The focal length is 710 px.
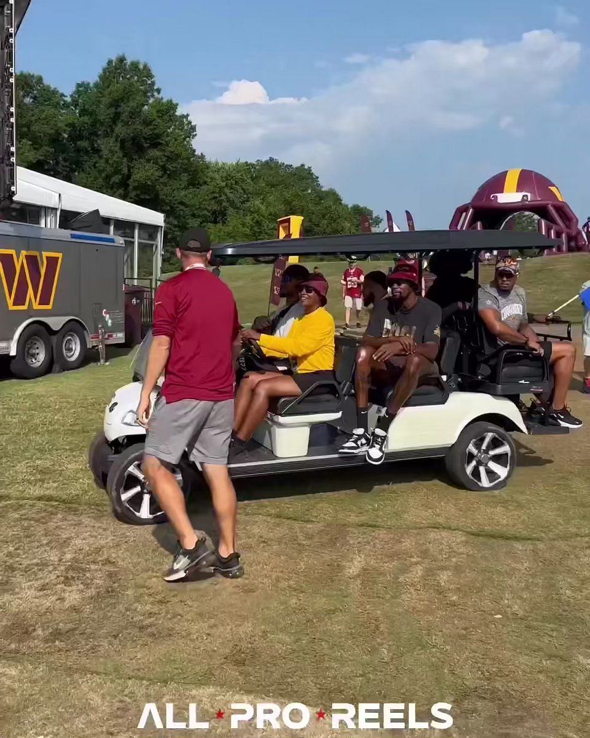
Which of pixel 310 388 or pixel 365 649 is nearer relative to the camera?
pixel 365 649

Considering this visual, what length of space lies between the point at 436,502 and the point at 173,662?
2.69 meters

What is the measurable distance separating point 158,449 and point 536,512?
285 cm

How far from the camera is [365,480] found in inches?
227

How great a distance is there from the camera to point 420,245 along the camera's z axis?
16.5 feet

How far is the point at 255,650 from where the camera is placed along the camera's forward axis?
3.23m

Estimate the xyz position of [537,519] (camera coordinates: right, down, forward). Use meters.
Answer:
(1.69, 1.05, 4.93)

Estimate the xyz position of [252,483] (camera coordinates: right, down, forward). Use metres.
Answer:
(-0.34, 0.91, 5.63)

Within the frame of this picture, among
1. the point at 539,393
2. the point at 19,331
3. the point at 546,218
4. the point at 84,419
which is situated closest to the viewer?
the point at 539,393

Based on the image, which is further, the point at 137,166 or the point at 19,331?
the point at 137,166

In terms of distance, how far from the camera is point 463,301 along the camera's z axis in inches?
233

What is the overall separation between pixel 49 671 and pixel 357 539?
2.11 meters

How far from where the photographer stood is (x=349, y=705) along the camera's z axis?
2842 mm

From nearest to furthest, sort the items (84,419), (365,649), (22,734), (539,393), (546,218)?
(22,734)
(365,649)
(539,393)
(84,419)
(546,218)

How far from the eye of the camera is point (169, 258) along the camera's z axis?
54531 mm

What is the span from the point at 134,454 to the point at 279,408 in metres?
1.04

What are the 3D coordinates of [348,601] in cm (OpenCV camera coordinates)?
(28, 122, 371)

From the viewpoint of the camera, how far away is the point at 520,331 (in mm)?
5852

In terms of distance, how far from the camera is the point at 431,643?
3.31 m

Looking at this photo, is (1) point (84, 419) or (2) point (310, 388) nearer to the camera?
(2) point (310, 388)

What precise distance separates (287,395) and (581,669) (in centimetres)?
254

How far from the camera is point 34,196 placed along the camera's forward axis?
570 inches

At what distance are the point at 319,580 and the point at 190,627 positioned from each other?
84cm
